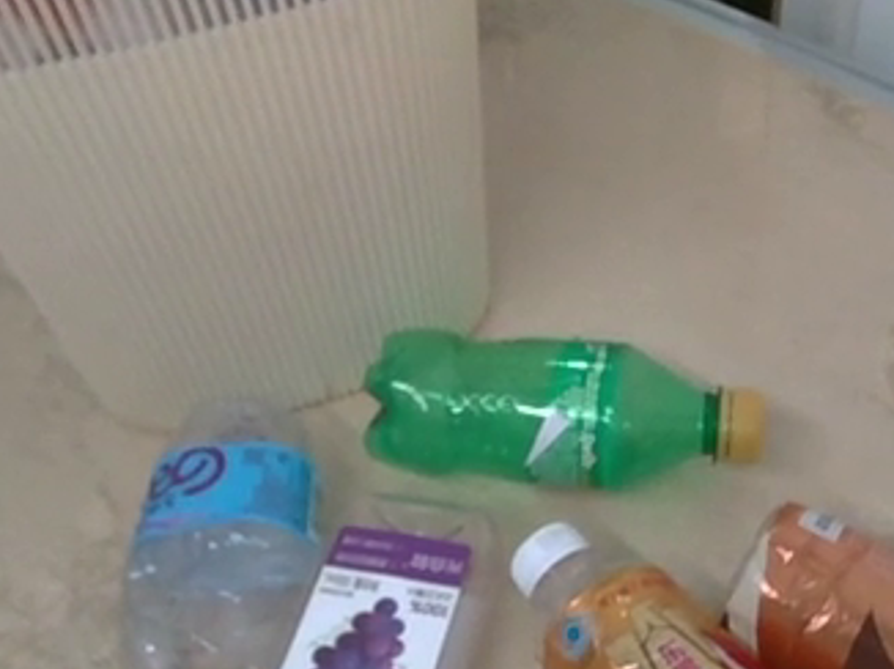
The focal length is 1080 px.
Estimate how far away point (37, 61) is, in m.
0.320
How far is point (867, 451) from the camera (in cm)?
46.5
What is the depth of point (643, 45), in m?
0.705
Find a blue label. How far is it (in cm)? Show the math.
Location: (223, 481)
Endpoints: (150, 493), (315, 488)
Size in pixels = √((315 − 150)² + (493 − 488)²) = 165 px
True size ≈ 6.3 cm
Depth = focal length × true size / size in pixels = 1080 × 6.3 / 165 = 41.2 cm
